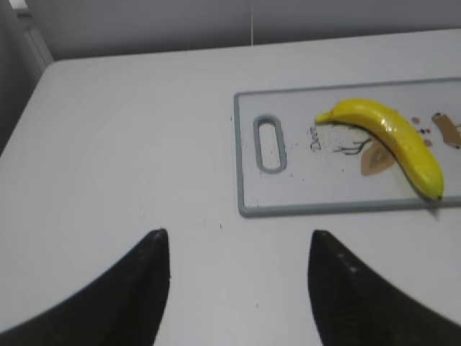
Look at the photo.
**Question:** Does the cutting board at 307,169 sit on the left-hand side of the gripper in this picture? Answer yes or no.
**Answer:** no

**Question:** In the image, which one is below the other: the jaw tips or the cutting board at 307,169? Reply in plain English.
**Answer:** The jaw tips appear below the cutting board at 307,169 in the image.

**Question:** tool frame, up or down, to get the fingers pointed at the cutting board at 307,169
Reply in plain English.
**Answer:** To aim directly at the cutting board at 307,169, the end effector must shift, in its own frame, down.

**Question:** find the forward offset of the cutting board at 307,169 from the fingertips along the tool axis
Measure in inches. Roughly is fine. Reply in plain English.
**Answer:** The forward offset of the cutting board at 307,169 from the gripper's fingertips along the tool axis is 13in.

